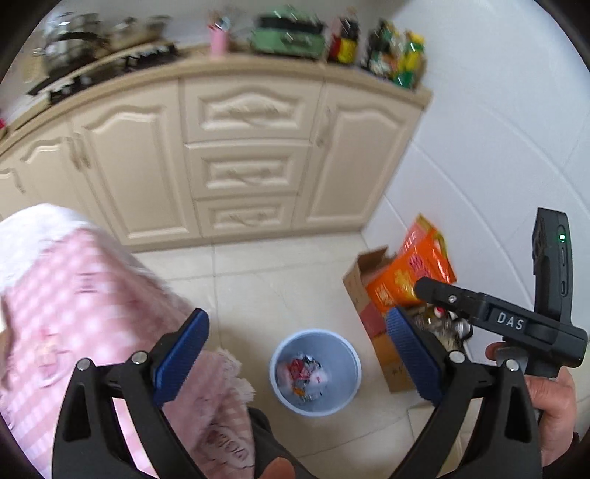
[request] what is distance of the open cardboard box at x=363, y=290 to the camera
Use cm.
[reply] ~82 cm.
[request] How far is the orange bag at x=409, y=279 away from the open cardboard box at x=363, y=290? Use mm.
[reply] ~180 mm.
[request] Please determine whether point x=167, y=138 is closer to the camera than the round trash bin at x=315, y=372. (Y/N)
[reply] Y.
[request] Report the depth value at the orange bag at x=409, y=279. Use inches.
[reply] ~29 in.
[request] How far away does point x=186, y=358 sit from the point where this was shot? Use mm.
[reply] ~80 mm.
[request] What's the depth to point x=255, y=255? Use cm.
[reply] ~103 cm.
